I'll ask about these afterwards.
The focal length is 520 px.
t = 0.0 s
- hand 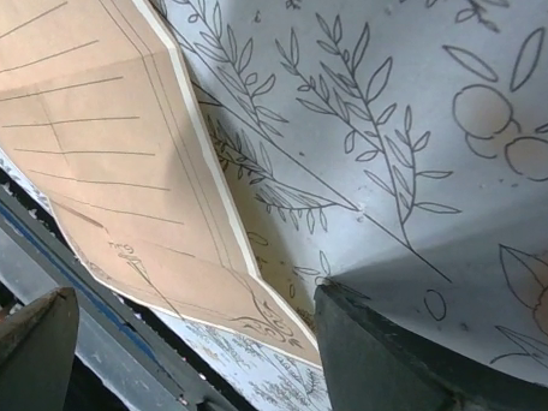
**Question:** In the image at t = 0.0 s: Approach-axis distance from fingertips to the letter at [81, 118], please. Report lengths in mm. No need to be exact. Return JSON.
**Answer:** {"answer_mm": 68}

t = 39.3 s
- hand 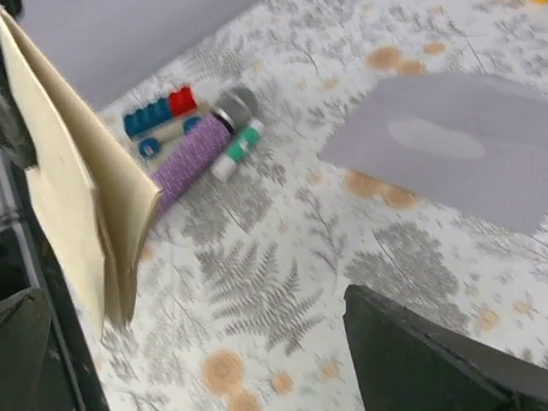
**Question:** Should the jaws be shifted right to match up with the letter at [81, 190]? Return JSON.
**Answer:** {"answer": false}

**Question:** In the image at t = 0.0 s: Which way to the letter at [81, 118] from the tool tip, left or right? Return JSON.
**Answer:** {"answer": "left"}

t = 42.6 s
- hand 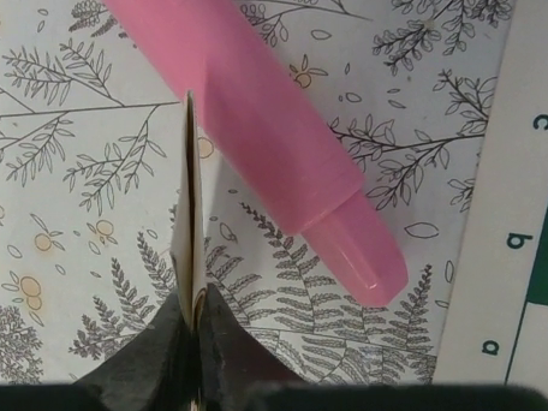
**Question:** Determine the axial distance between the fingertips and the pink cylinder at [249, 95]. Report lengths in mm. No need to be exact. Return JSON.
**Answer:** {"answer_mm": 51}

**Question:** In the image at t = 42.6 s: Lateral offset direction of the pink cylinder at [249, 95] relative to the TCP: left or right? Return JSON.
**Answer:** {"answer": "right"}

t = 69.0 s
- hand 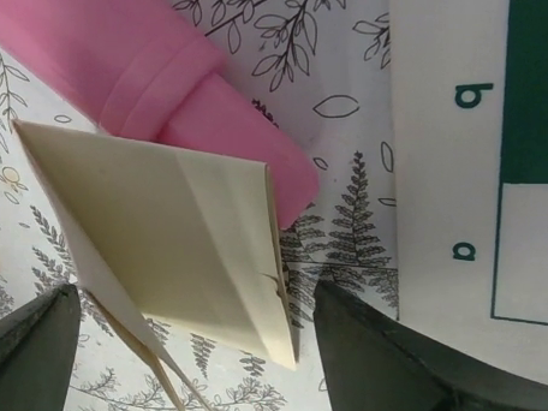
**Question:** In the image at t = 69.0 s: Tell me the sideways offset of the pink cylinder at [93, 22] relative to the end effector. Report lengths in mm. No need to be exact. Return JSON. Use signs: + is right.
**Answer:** {"right_mm": -21}

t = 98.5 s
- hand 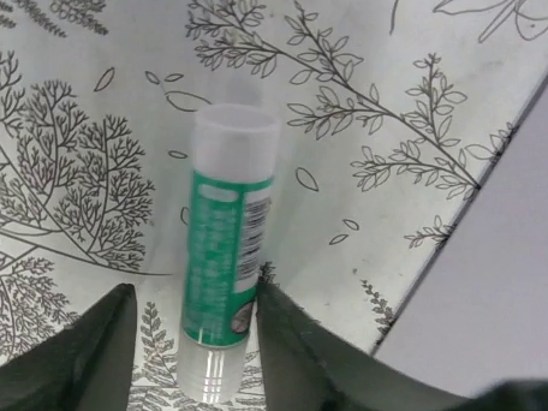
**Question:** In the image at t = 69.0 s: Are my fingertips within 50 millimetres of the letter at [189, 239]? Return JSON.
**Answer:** {"answer": true}

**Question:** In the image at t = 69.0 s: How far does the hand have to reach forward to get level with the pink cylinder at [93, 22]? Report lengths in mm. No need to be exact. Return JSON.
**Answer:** {"answer_mm": 20}

